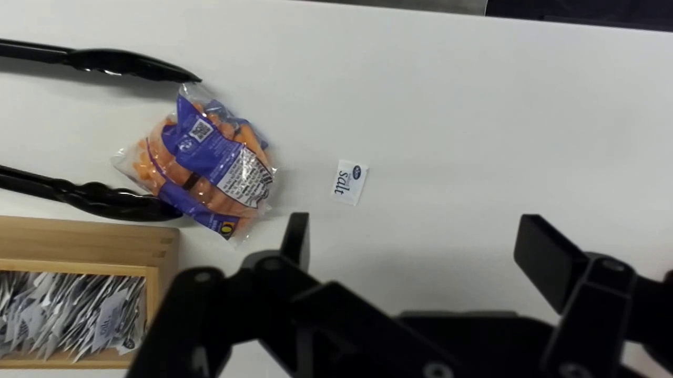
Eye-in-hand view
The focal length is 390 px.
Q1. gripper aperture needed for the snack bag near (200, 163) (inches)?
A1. Best guess: 3.8 in.

